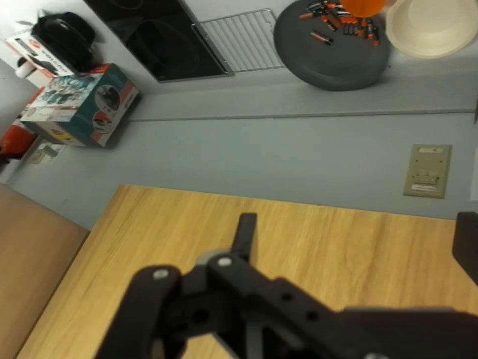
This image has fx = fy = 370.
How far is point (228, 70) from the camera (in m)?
1.015
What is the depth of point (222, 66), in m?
1.005
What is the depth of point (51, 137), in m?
1.255
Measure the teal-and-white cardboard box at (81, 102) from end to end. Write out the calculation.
True span: about 33.5 cm
Edges: (54, 142), (108, 63)
Apparent span = sqrt((108 - 54)^2 + (142 - 63)^2) = 96 px
